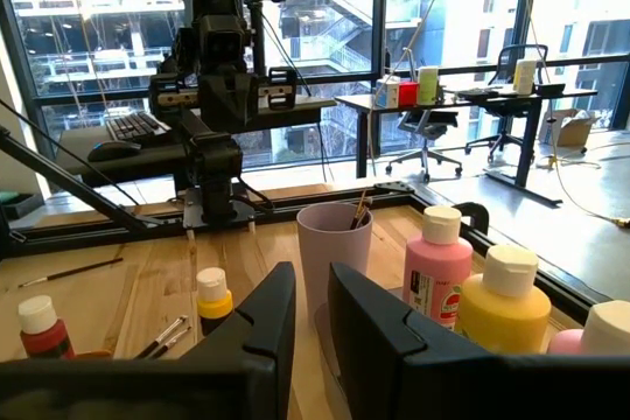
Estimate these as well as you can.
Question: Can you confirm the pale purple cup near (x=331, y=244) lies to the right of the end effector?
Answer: yes

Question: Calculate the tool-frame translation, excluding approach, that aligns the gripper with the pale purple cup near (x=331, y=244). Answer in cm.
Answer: right: 4 centimeters and down: 10 centimeters

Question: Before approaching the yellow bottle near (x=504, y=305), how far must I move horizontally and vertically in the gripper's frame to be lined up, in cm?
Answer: right: 12 centimeters and down: 7 centimeters

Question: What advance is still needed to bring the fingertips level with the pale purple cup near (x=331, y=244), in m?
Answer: 0.22 meters

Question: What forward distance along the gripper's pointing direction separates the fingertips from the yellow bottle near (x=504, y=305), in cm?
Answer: 9 centimeters

